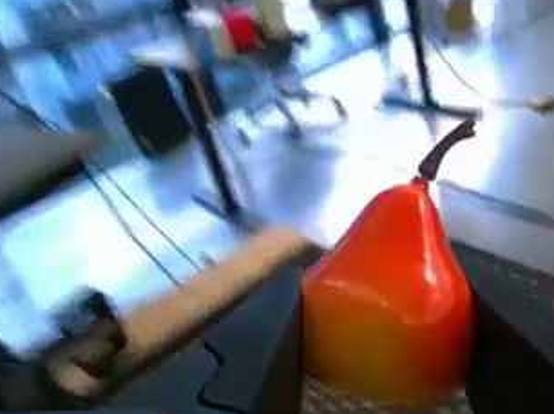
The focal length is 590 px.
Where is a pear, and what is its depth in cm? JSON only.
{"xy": [388, 286], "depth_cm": 9.4}
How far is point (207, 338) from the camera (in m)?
0.075
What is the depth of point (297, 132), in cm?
344.8
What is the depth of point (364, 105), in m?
3.575
